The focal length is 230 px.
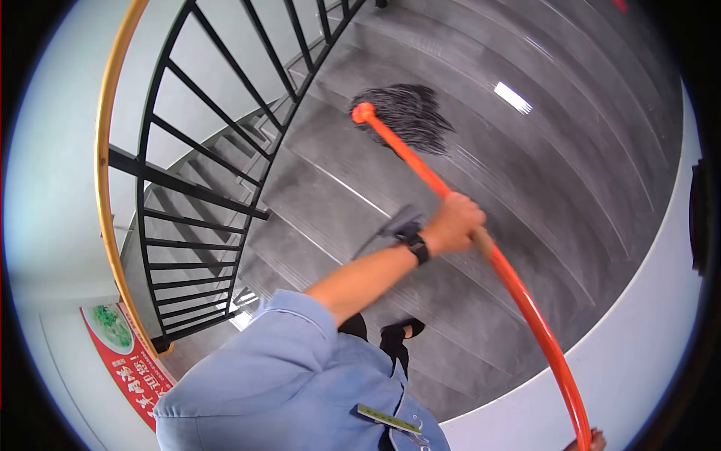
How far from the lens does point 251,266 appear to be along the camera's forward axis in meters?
1.31

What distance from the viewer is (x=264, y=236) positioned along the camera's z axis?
120.2 cm

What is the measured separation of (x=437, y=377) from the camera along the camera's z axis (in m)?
1.06

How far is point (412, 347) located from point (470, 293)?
1.396 ft

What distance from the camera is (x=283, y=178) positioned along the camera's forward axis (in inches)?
43.25

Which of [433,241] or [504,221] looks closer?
[433,241]

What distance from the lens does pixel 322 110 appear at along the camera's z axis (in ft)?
3.10

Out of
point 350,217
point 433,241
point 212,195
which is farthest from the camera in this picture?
point 350,217

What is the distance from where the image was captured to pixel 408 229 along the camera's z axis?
1.109 ft

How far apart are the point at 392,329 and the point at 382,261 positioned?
0.88 metres

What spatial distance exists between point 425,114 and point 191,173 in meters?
2.60

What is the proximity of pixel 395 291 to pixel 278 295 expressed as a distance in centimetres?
80.5

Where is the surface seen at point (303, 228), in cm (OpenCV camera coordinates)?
(-24.4, 4.8, 104.0)

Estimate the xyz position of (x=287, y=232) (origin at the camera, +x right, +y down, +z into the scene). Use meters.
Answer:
(-0.372, 0.075, 1.204)

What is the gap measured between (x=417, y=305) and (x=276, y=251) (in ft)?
2.57

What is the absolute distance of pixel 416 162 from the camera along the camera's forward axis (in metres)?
0.51

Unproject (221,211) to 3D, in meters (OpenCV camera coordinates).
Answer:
(-1.247, -0.059, 1.861)

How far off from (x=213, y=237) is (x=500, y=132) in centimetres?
240.5

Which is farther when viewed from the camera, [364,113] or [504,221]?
[504,221]

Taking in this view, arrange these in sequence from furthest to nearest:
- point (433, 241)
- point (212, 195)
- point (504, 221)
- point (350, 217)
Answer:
point (350, 217)
point (504, 221)
point (212, 195)
point (433, 241)

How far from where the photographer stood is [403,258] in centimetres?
32.2

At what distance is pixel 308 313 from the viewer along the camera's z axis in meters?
0.24
